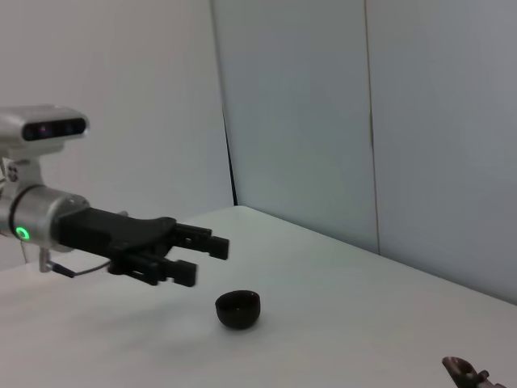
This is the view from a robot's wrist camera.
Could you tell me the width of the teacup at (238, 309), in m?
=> 0.049 m.
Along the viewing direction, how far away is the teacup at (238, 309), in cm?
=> 54.9 cm.
